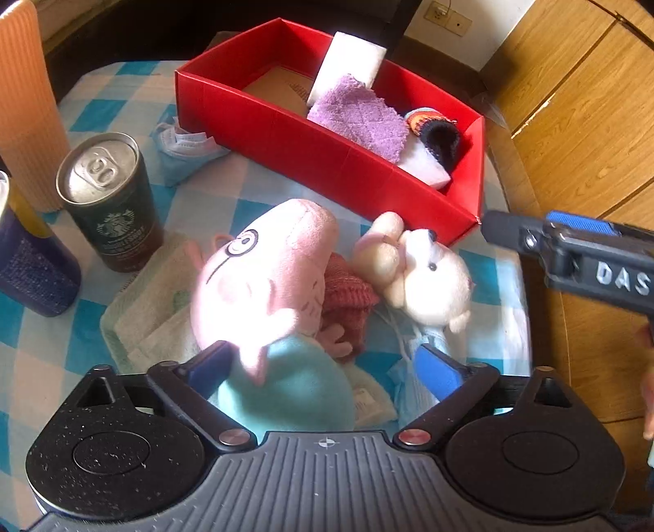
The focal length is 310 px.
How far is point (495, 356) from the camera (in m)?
0.265
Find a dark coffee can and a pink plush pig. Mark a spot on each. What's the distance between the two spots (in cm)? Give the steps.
Dark coffee can: at (103, 185), depth ≈ 12.3 cm
Pink plush pig: at (235, 287), depth ≈ 13.9 cm
Gap across the image ≈ 9.0 cm
Depth gap = 13.9 - 12.3 = 1.6 cm
Distance = sqrt(gap across the image^2 + depth gap^2) = sqrt(9.0^2 + 1.6^2) = 9.1 cm
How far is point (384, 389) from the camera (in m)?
0.216
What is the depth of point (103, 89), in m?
0.244
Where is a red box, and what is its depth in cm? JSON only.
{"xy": [294, 146], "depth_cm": 23.0}
